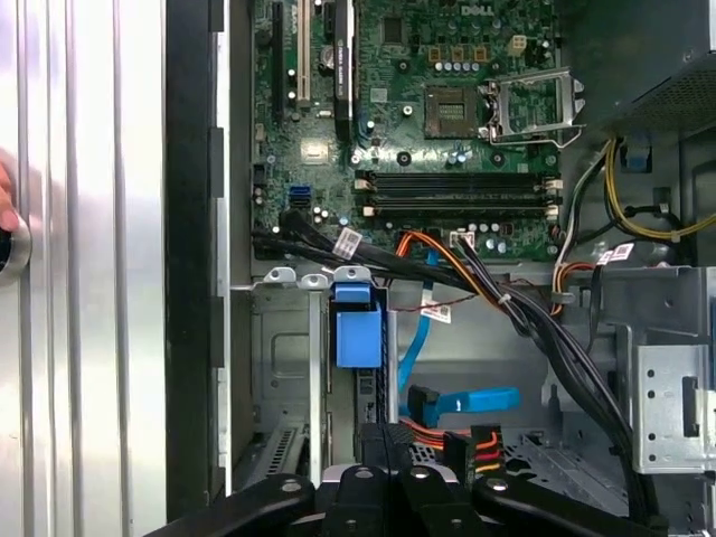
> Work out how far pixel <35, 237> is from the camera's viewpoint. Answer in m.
0.366 meters.
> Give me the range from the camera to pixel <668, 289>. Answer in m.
0.235 meters.
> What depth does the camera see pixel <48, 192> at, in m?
0.367 meters.
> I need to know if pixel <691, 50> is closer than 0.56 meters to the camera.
Yes.
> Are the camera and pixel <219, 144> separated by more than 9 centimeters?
Yes.
